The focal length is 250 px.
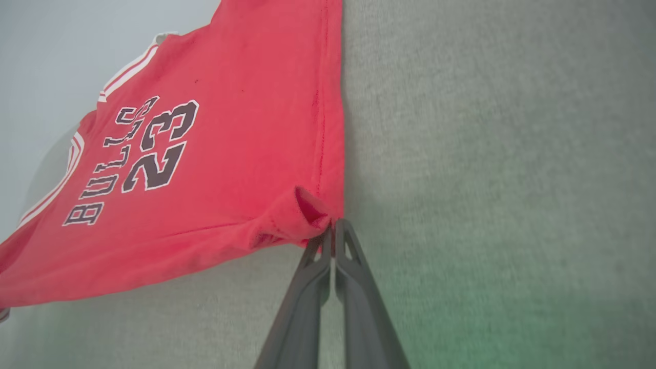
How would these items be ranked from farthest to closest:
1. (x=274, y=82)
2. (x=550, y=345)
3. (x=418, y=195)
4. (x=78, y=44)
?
(x=78, y=44)
(x=274, y=82)
(x=418, y=195)
(x=550, y=345)

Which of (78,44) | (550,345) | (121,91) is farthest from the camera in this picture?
(78,44)

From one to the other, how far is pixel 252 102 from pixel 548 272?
0.679ft

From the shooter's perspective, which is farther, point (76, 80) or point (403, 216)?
point (76, 80)

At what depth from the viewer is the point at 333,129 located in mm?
161

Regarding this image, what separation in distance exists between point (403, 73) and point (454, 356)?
16.8 centimetres

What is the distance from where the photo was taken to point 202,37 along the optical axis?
27.6cm

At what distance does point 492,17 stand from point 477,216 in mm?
134

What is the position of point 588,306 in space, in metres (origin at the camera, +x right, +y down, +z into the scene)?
(0.106, 0.050, 0.097)

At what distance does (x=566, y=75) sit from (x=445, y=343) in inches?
5.96

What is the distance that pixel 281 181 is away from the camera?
15.9 centimetres

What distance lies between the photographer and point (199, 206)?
18.4cm

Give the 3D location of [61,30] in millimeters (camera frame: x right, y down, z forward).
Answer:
(-536, -306, 475)

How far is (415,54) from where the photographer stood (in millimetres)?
176

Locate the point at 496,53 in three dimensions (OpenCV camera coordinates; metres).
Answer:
(0.104, -0.079, 0.151)

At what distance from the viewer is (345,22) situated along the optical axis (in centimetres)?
21.3

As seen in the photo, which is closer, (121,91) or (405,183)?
(405,183)

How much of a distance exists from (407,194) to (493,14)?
13.4 cm

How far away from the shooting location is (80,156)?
315mm

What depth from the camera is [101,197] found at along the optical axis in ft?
0.803

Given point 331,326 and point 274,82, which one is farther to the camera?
point 274,82

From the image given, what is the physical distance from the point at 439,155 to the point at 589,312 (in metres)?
0.093

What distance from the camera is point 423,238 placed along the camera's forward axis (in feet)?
0.434
